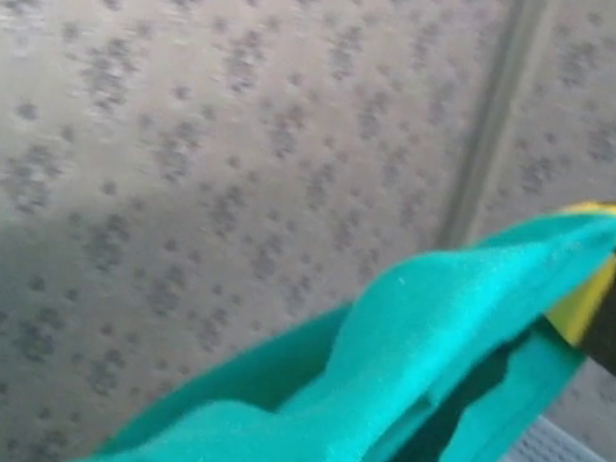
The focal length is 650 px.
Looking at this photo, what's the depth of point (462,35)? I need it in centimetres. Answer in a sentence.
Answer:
The estimated depth of point (462,35) from the camera is 69.4 cm.
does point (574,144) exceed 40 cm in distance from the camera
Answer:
Yes
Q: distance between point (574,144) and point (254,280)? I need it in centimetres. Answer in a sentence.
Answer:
Point (254,280) lies at a distance from point (574,144) of about 38.6 cm.
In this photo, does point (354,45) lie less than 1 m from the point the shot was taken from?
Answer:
Yes
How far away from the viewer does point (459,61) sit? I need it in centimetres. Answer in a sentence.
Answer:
Point (459,61) lies at roughly 71.2 cm from the camera.
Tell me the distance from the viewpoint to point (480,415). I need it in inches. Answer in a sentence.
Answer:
The camera is separated from point (480,415) by 8.0 in.
